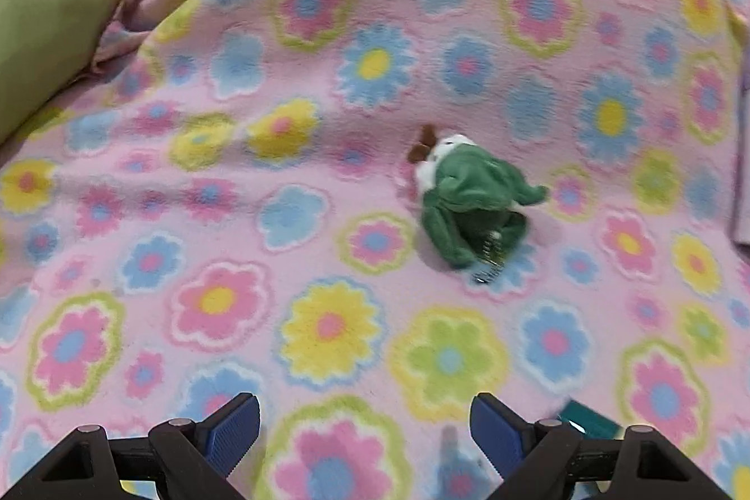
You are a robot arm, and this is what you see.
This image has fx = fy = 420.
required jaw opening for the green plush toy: 8cm
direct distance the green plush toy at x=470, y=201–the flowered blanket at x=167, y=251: 19cm
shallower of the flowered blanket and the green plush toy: the green plush toy
